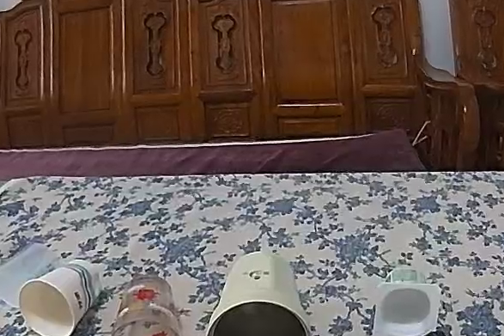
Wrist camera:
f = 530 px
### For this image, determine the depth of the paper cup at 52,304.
~53.6 cm

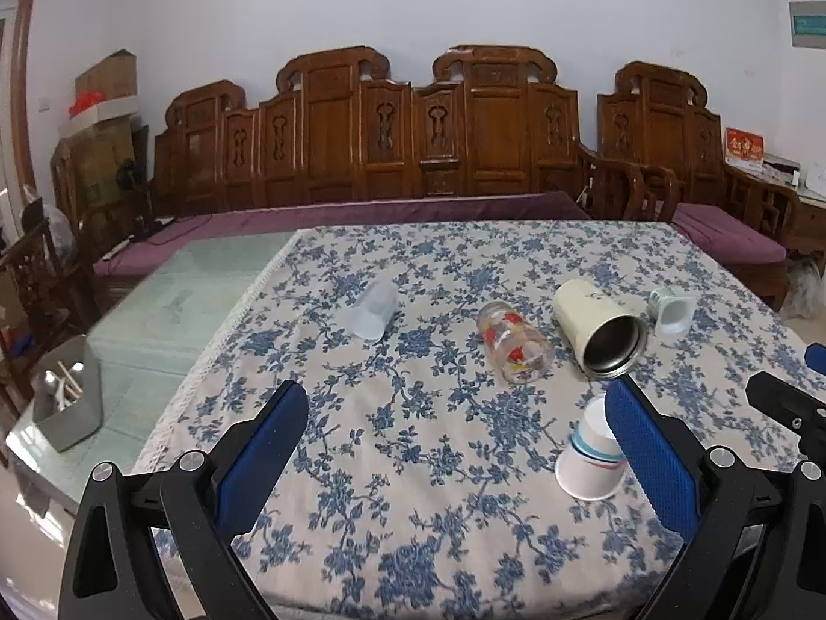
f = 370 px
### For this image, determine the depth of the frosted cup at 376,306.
~49.1 cm

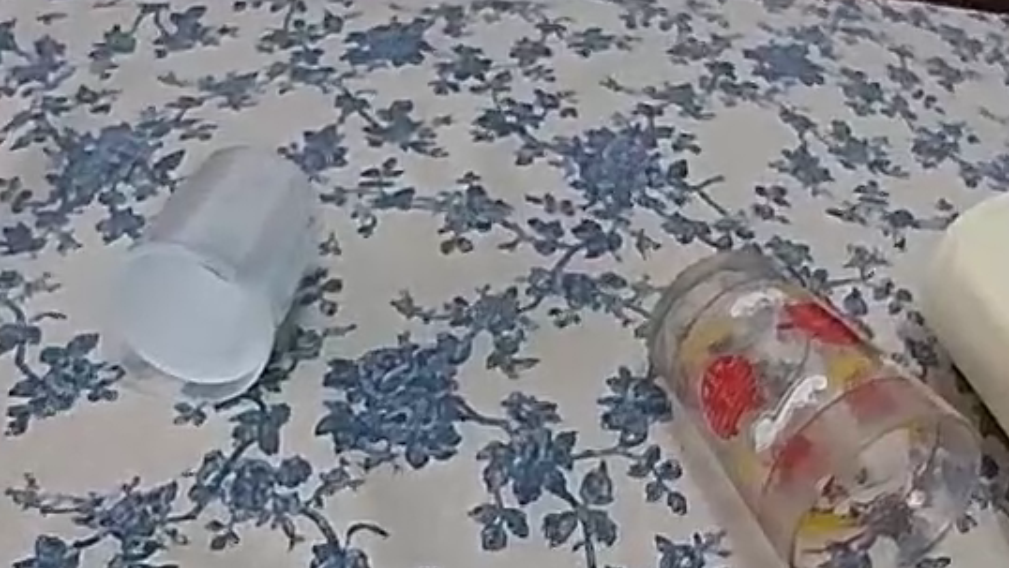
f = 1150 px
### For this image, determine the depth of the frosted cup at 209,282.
~35.8 cm

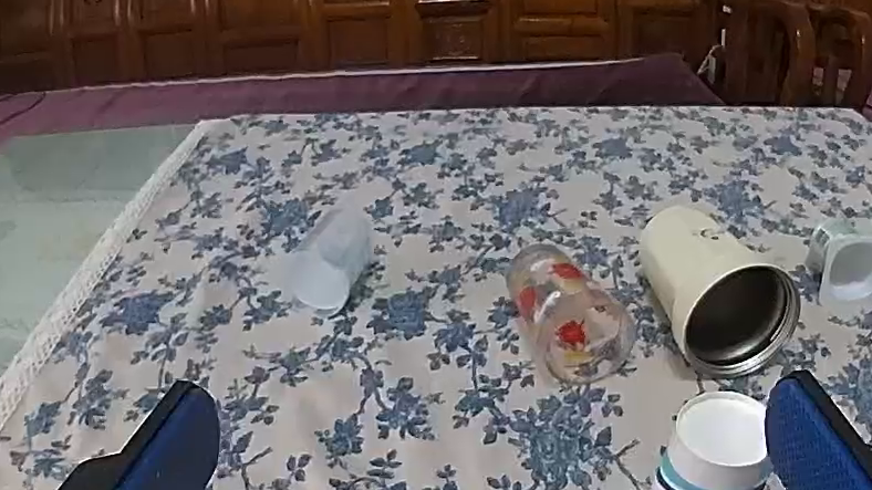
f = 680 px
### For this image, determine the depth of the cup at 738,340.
~47.8 cm

